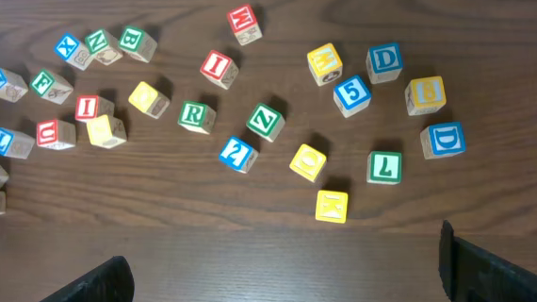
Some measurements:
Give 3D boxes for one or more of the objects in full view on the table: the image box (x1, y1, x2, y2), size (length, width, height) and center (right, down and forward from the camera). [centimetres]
- blue letter block: [421, 122, 466, 159], [3.4, 3.3, 3.0], [17.8, -0.9, 31.1] cm
- yellow letter block: [405, 76, 447, 115], [3.3, 3.3, 3.1], [16.5, -5.6, 32.2] cm
- blue letter block: [366, 43, 403, 84], [3.3, 3.3, 3.2], [12.6, -9.4, 33.6] cm
- yellow letter block: [307, 43, 343, 86], [3.3, 3.2, 3.2], [6.3, -9.4, 34.9] cm
- yellow letter block: [129, 82, 170, 119], [3.3, 3.0, 3.2], [-14.6, -6.1, 38.5] cm
- yellow letter block: [87, 115, 127, 149], [3.5, 3.5, 3.0], [-20.1, -2.2, 39.0] cm
- blue letter block: [55, 33, 94, 71], [3.4, 3.1, 3.1], [-26.0, -13.3, 42.1] cm

